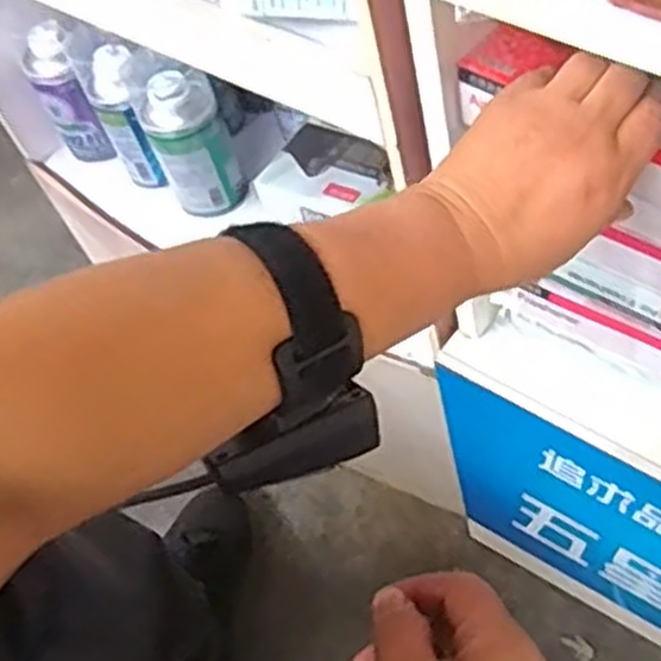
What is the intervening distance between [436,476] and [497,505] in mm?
157

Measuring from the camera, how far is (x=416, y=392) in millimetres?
889

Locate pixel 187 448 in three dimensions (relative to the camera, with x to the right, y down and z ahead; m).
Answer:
(-0.046, 0.040, 0.312)

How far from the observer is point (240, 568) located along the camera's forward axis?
0.842 m

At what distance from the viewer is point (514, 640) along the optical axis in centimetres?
31.4

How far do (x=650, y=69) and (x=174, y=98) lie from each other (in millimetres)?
474

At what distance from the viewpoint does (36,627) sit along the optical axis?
1.717 feet

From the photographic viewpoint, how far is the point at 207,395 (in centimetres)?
30.7

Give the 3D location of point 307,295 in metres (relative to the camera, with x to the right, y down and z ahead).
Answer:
(-0.006, -0.012, 0.324)

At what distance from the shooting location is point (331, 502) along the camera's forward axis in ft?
2.938

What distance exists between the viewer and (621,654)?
73.7 cm

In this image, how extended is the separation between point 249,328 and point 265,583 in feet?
1.872

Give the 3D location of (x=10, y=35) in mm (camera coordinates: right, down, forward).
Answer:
(-265, -250, 839)

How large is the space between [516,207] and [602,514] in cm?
32.8

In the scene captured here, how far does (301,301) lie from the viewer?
323mm

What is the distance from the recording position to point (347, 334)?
0.330 meters
